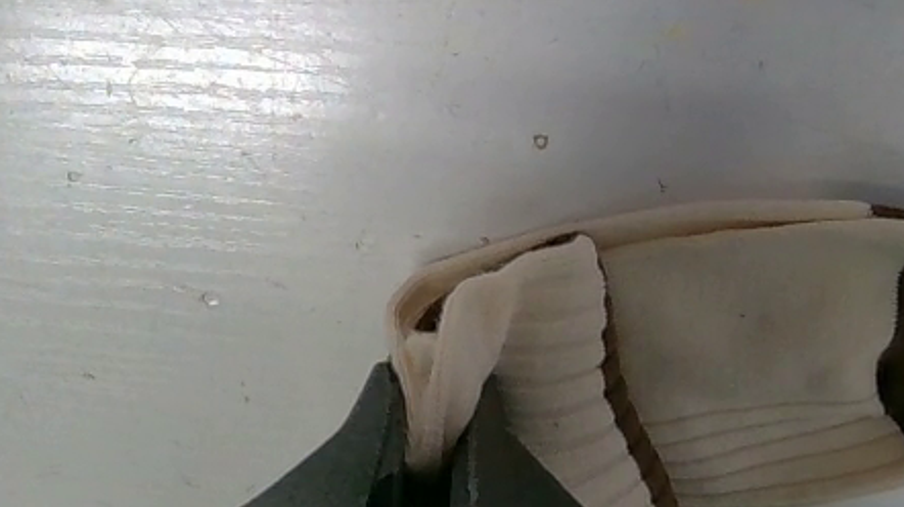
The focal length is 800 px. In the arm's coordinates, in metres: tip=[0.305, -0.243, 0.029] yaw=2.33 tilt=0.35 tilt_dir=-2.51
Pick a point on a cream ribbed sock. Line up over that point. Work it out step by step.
Cream ribbed sock: pixel (757, 348)
Going straight down, the gripper lands at: (445, 321)
Offset right in the image ~ 0.062 m
Offset up in the image ~ 0.000 m
Image right, in the arm's axes = (cos(yaw), sin(yaw)) = (cos(2.33), sin(2.33)) = (-0.688, 0.725)
Image up, in the arm's axes = (-sin(yaw), cos(yaw)) = (-0.725, -0.688)
Move = offset right * image right + offset up * image up = 0.062 * (-0.688, 0.725) + 0.000 * (-0.725, -0.688) = (-0.043, 0.045) m
Target = tip + move = (0.305, -0.243) + (-0.043, 0.045) = (0.262, -0.198) m
Distance to move = sqrt((-0.043)**2 + 0.045**2) = 0.062 m
Lined up to begin with (within 0.02 m)? 0.062 >= 0.02, so no
